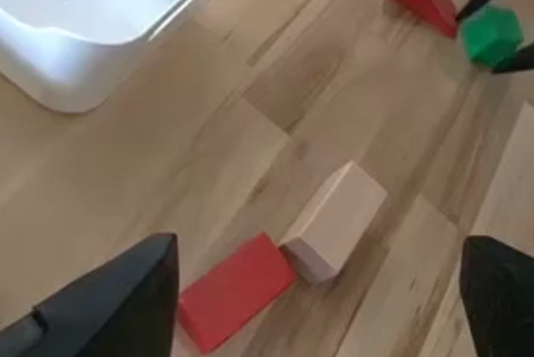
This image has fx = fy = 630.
Compared with the red block near (251, 278), the wood block near (340, 211) sits to the right in the photo.
Vertical direction in the photo, the wood block near (340, 211) to the red block near (251, 278): down.
